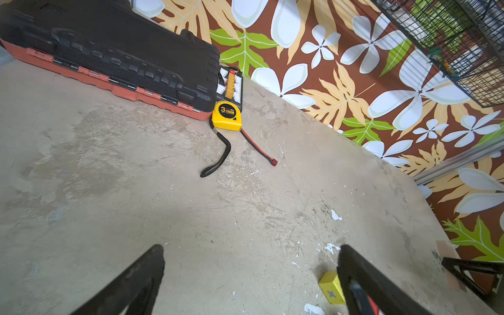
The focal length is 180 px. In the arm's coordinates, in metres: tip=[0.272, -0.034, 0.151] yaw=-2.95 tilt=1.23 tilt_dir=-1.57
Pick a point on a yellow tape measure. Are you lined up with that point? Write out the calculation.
Yellow tape measure: at (226, 116)
Spot straight below the gripper: (185, 289)
Error right in the picture ~ 0.013 m
Error up in the picture ~ 0.251 m
Picture right, in the arm's axes = (cos(yaw), sin(yaw)) = (cos(-2.95), sin(-2.95)) = (-0.982, -0.190)
Picture up, in the arm's axes = (-sin(yaw), cos(yaw)) = (0.190, -0.982)
Move = error right * picture right + error up * picture up = 0.013 * (-0.982, -0.190) + 0.251 * (0.190, -0.982) = (0.035, -0.249) m
New position = tip + move = (0.272, -0.034) + (0.035, -0.249) = (0.307, -0.283) m
Distance to move = sqrt(0.035**2 + (-0.249)**2) = 0.251 m
Lined up (within 0.02 m)? 0.251 >= 0.02, so no
